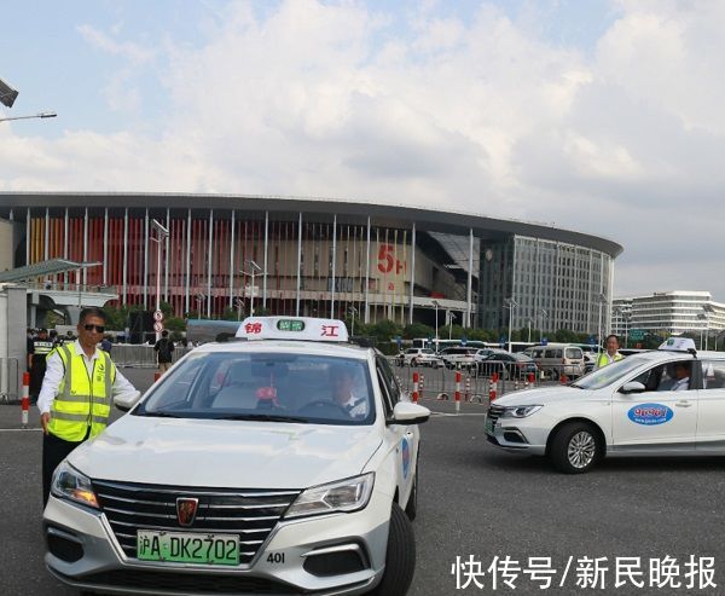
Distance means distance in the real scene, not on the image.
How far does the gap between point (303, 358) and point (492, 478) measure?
15.7 feet

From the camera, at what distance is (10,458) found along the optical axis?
35.6 ft

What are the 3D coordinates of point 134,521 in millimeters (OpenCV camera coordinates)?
(-1107, 1086, 4223)

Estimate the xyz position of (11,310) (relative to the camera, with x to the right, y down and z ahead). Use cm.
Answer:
(-776, 27, 1922)

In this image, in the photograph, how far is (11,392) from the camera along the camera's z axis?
19.3 m

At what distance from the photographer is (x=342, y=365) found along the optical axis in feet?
19.7

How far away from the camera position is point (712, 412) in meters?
10.8

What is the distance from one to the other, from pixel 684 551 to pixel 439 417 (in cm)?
1173

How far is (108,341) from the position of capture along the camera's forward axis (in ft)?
113

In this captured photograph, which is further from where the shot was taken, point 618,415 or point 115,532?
point 618,415

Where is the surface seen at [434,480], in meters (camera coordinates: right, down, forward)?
(0.80, 2.03, 9.66)

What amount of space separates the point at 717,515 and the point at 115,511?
6.05 metres

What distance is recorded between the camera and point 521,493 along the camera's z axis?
906 cm

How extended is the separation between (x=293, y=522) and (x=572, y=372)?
110 ft

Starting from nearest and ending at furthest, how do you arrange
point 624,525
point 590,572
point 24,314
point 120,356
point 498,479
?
point 590,572 < point 624,525 < point 498,479 < point 24,314 < point 120,356

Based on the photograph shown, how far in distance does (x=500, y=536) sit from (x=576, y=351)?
127 ft

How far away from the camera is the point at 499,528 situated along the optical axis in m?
7.22

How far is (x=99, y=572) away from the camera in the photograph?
422 centimetres

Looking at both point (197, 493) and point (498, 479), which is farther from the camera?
point (498, 479)

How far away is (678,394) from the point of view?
10789 millimetres

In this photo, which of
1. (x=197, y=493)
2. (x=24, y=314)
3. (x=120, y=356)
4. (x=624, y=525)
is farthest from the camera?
(x=120, y=356)

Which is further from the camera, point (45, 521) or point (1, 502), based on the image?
point (1, 502)

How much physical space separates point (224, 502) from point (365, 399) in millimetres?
1689
